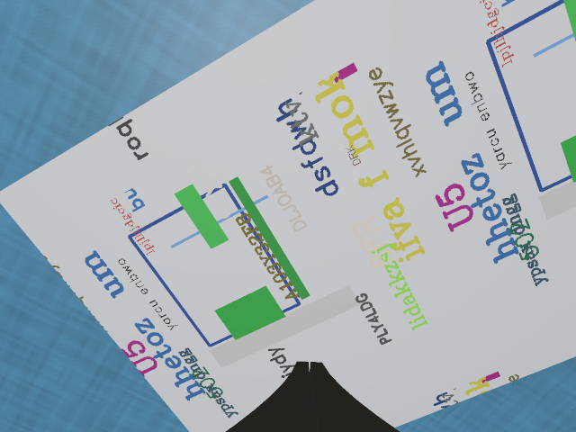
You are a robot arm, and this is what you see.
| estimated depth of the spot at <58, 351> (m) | 0.220 |
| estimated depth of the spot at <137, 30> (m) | 0.166 |
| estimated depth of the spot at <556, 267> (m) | 0.200 |
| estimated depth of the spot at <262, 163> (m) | 0.184 |
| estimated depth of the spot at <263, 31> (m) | 0.166 |
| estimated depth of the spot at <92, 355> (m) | 0.220 |
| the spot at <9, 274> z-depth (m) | 0.204 |
